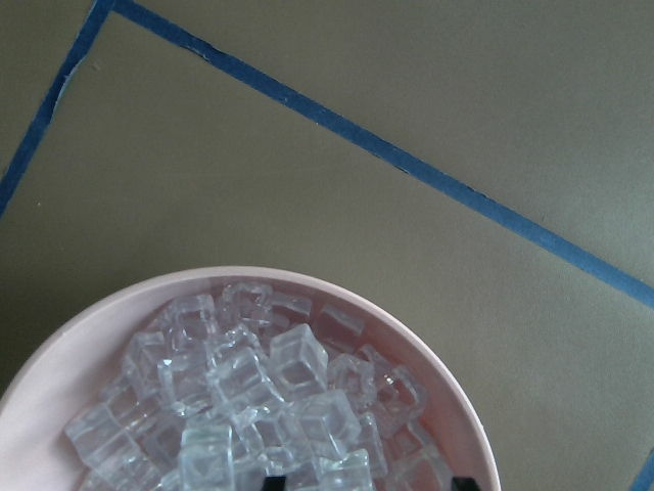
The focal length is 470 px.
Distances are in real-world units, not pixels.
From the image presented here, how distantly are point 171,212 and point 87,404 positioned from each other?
108 mm

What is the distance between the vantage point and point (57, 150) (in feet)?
0.88

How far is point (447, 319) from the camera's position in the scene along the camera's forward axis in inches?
10.73

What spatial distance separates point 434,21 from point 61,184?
23.0 cm

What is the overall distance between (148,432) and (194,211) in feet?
0.39

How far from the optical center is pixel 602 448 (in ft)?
0.91

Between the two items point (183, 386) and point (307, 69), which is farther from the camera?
point (307, 69)

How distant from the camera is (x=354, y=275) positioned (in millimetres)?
271

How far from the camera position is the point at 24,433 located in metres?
0.19

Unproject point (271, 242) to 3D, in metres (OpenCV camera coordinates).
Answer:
(-0.033, -0.001, 0.270)

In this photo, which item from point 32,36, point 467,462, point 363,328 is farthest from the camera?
point 32,36

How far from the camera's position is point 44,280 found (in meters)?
0.27

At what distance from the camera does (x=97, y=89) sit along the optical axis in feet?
0.87

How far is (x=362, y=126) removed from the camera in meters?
0.27

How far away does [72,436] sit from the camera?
21.8cm

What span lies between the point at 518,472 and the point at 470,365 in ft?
0.23

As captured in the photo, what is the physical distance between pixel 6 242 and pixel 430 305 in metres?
0.25

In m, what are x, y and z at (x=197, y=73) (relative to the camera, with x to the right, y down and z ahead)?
(-0.073, -0.096, 0.265)

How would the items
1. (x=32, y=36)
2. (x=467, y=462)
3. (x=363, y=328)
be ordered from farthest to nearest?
(x=32, y=36)
(x=363, y=328)
(x=467, y=462)

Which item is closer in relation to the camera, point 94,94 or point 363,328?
point 363,328

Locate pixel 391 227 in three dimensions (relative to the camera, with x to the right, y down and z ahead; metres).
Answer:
(0.036, -0.009, 0.270)

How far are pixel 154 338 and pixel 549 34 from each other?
0.866ft

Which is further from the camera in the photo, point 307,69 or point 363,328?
point 307,69
